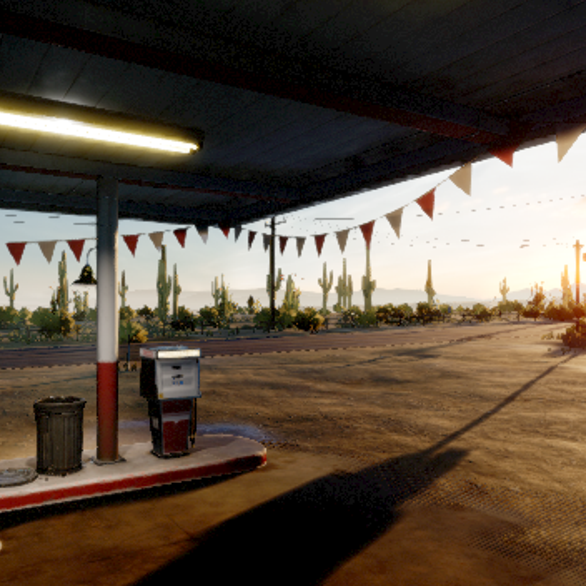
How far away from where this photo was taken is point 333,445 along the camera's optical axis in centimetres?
913

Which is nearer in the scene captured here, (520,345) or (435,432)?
(435,432)

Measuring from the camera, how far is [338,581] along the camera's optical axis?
4512 millimetres

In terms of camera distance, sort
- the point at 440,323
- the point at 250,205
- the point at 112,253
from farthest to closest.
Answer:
the point at 440,323, the point at 250,205, the point at 112,253

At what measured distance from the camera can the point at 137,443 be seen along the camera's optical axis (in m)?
7.97

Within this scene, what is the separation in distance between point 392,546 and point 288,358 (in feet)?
47.7

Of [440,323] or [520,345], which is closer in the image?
[520,345]

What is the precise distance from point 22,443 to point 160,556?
4.76 metres

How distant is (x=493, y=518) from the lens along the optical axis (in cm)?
618

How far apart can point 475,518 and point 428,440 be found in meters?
3.43

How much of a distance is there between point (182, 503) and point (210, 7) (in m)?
5.11

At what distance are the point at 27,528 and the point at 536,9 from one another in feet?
20.6

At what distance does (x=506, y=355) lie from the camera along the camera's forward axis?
2220 cm

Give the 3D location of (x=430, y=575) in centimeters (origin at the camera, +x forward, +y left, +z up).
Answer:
(475, -114, -245)

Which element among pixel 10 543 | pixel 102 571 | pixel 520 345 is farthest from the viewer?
pixel 520 345

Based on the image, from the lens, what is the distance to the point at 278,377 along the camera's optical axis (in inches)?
617

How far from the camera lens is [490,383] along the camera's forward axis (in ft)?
50.3

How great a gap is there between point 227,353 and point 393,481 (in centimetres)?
1374

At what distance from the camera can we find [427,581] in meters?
4.63

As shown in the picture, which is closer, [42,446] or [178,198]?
[42,446]

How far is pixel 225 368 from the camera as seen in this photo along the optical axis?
1669cm

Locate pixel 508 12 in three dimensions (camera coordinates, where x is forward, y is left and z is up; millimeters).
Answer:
(3969, -1415, 1894)

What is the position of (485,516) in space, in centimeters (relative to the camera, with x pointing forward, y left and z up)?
(621, -206, -250)
